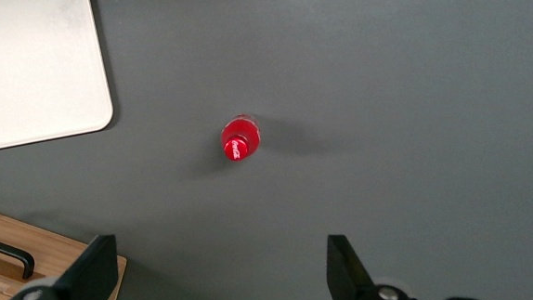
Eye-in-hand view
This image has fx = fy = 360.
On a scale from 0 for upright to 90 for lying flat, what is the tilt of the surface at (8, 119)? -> 89°.
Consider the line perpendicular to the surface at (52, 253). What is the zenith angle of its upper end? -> 88°.
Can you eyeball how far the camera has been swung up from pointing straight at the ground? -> 10°.
